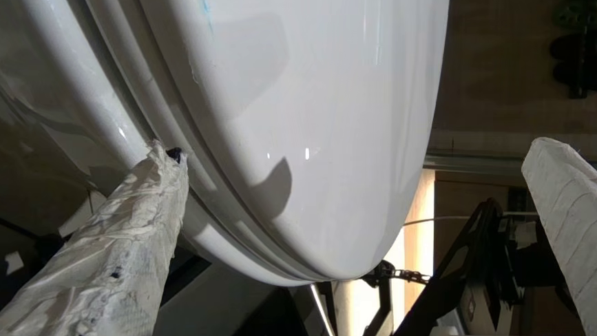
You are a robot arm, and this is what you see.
<question>Report the depth difference of pixel <524, 35> with respect to the lid seen at <289, 65>. No need to be exact. Say it as you would aloud.</question>
<answer>One thousand two hundred sixty-eight millimetres</answer>
<question>Check if pixel <379, 43> is closer to camera than pixel <187, 305>.</question>
<answer>Yes</answer>
<question>need distance the lid seen at <289, 65> to pixel <361, 238>
No need to be exact. Say it as you would aloud.</question>
<answer>One hundred fourteen millimetres</answer>
<question>Is pixel <54, 110> farther from the camera than pixel <580, 104>?</question>
<answer>No</answer>
<question>Depth ordering question: pixel <361, 238> in front of pixel <231, 47> relative to the camera?</question>
<answer>No</answer>
<question>What is the direct line distance between pixel <187, 305> and pixel <524, 35>? No need to be exact. Say it as you would aloud.</question>
<answer>One thousand four hundred forty-one millimetres</answer>
